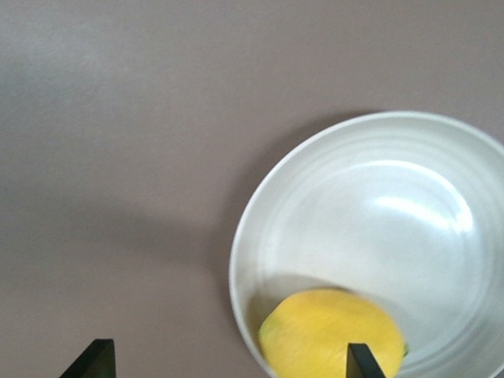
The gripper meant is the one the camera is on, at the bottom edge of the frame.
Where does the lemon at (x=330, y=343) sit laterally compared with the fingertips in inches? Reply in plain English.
The side-to-side move that centers the gripper on the lemon at (x=330, y=343) is 2.0 in to the right.
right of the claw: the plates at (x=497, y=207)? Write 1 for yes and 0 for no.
1
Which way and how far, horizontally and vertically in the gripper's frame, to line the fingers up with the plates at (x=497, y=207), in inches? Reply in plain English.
Aligning the claw with the plates at (x=497, y=207) in gripper coordinates takes 6.4 in to the right and 2.3 in up.
